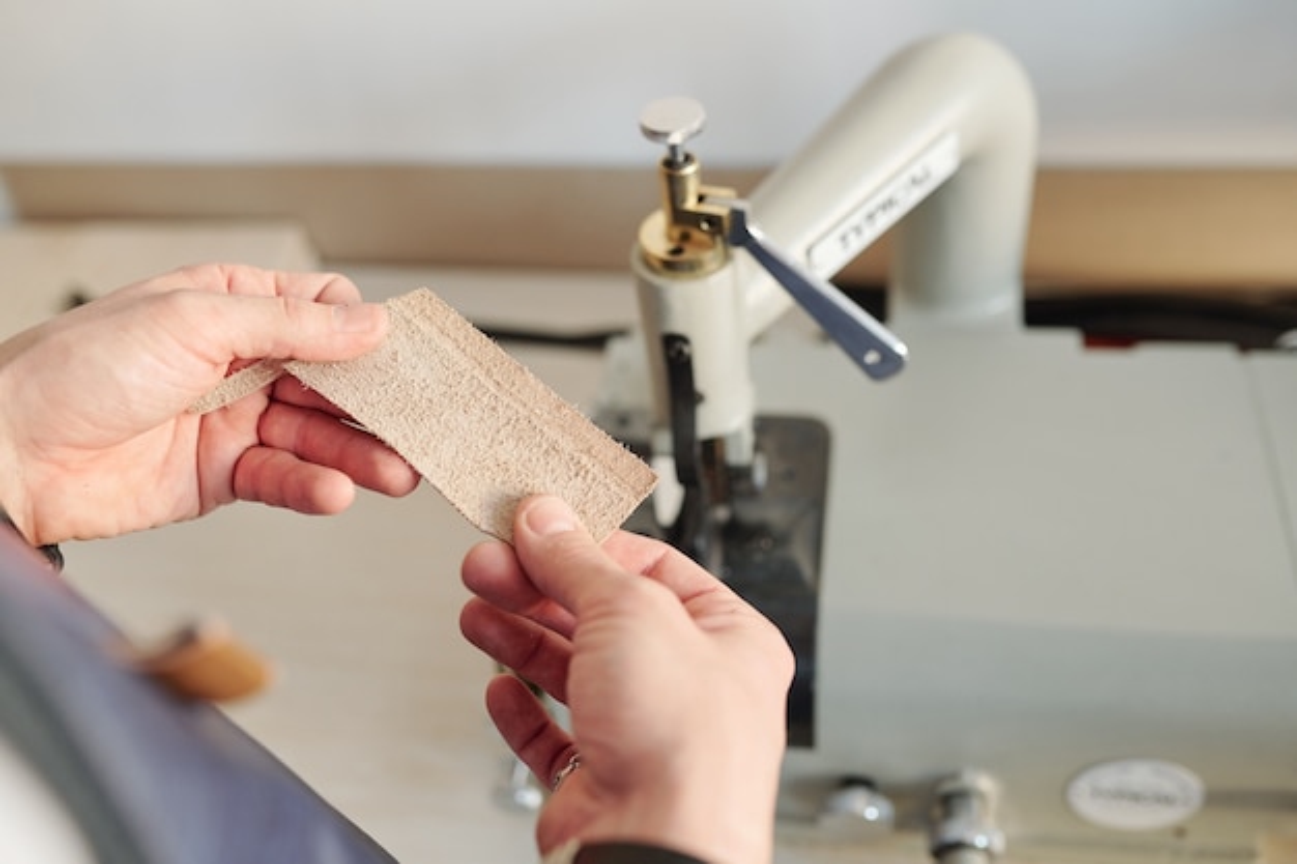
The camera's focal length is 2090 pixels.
Planning a pinch grasp on the chrome knob seen at x=856, y=809: how wide is it? Answer: 2.8 cm
Planning a pinch grasp on the beige leather swatch: how wide is it? Answer: 5.0 cm
Estimate the real-world distance between the round white label seen at x=1136, y=794 and the chrome knob seen at x=856, y=809. Answer: 10.4 cm
Sanity check: how long is the beige leather swatch really? Answer: 13.8 cm
how long the round white label in real life Answer: 5.1 cm
Looking at this photo, what's the depth of the beige leather swatch? Answer: 67.9 cm
